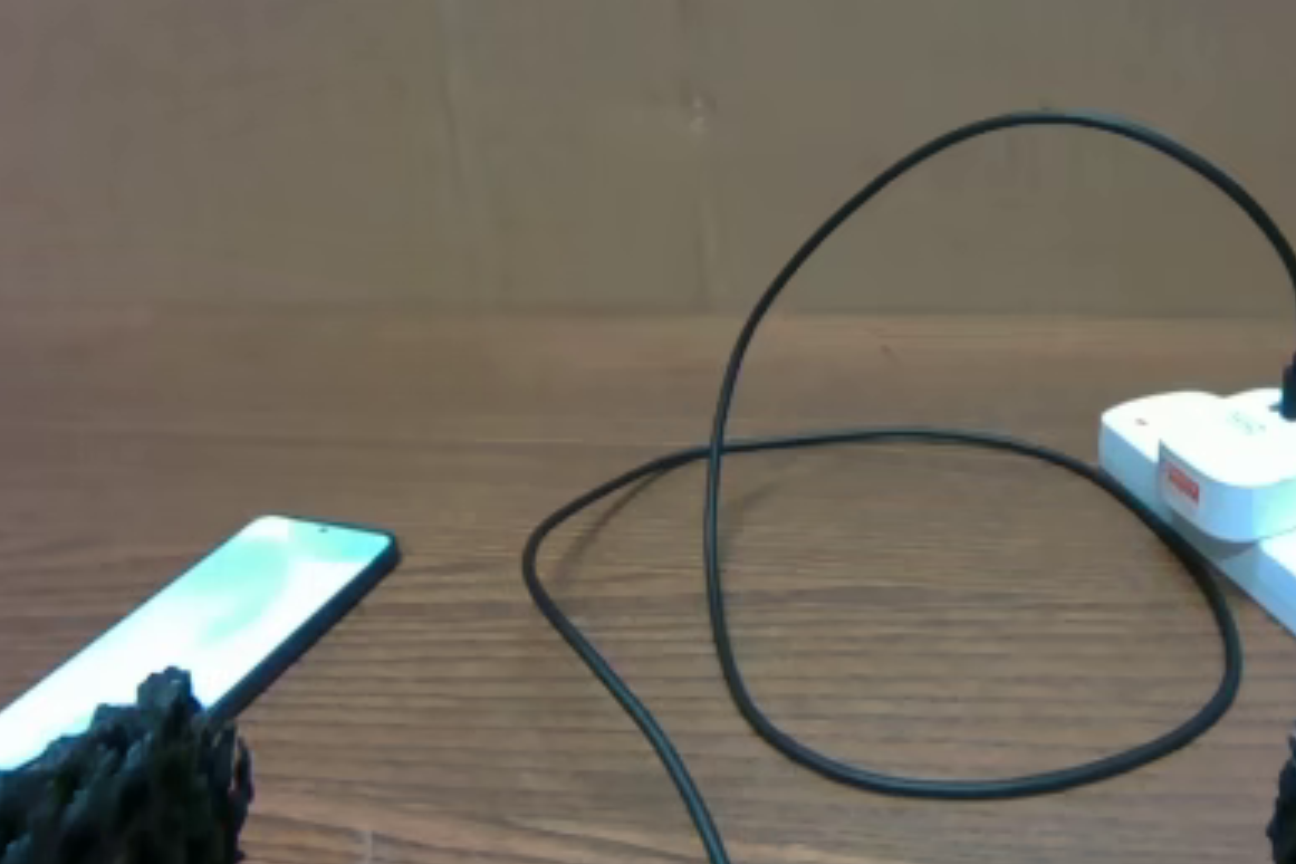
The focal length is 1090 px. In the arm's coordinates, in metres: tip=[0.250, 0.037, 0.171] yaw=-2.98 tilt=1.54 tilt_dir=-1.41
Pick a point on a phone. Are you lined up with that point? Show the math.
Phone: at (236, 617)
Going straight down, the gripper lands: below the picture
Offset right in the picture: about -0.216 m
Offset up in the picture: about 0.246 m
Picture right, in the arm's axes = (cos(yaw), sin(yaw)) = (cos(-2.98), sin(-2.98)) = (-0.987, -0.161)
Picture up, in the arm's axes = (-sin(yaw), cos(yaw)) = (0.161, -0.987)
Move = offset right * picture right + offset up * picture up = -0.216 * (-0.987, -0.161) + 0.246 * (0.161, -0.987) = (0.253, -0.208) m
Goal = tip + move = (0.250, 0.037) + (0.253, -0.208) = (0.503, -0.171) m
Length of the move = sqrt(0.253^2 + (-0.208)^2) = 0.328 m
Lined up (within 0.02 m)? 0.328 >= 0.02, so no
